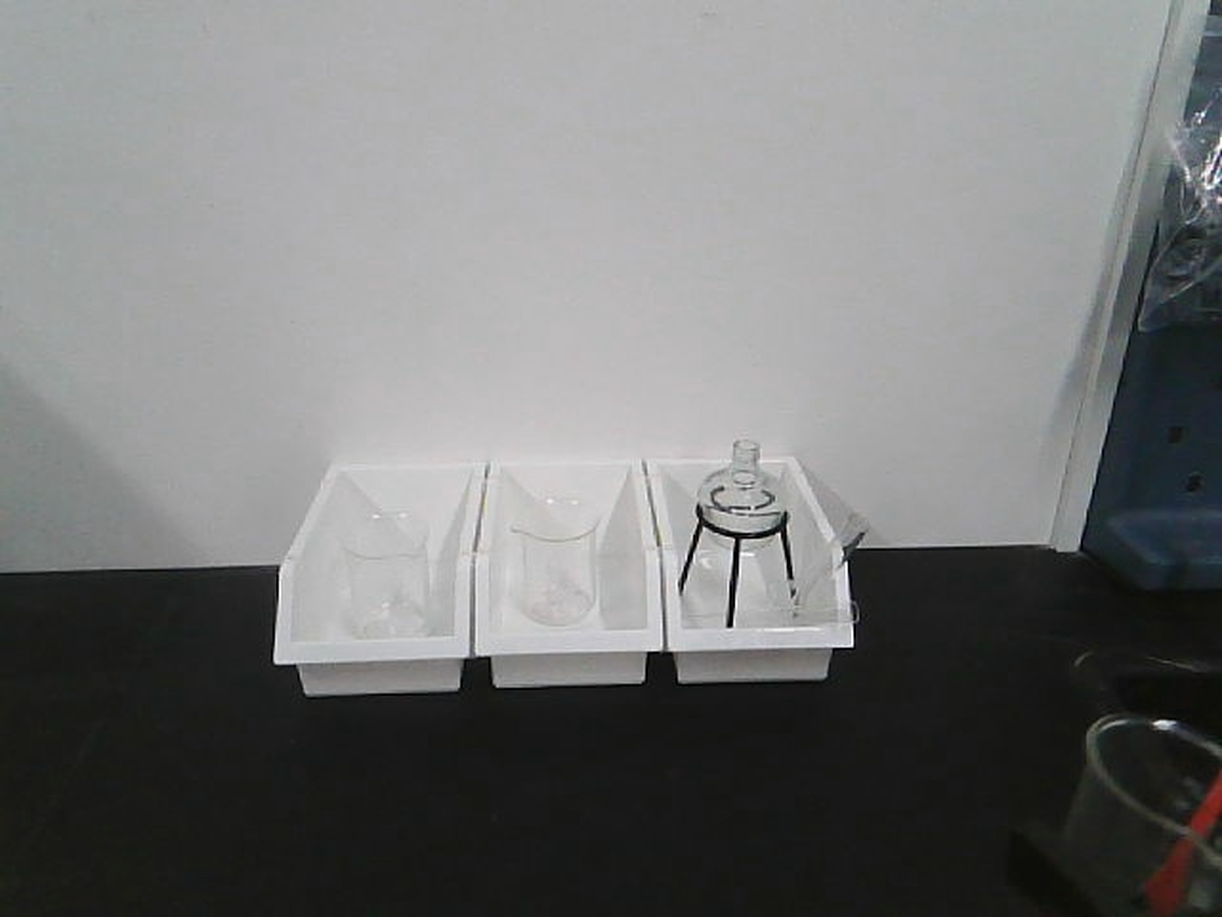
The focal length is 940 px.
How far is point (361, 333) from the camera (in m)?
0.883
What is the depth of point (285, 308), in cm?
87.5
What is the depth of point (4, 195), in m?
0.812
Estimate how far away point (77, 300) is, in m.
0.857
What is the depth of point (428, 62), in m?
0.798
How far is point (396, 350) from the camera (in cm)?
89.2
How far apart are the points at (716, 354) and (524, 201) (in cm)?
23.3
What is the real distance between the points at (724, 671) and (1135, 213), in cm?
56.5
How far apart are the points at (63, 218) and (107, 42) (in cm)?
15.6
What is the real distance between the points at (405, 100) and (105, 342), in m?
0.363
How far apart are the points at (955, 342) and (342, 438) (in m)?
0.611
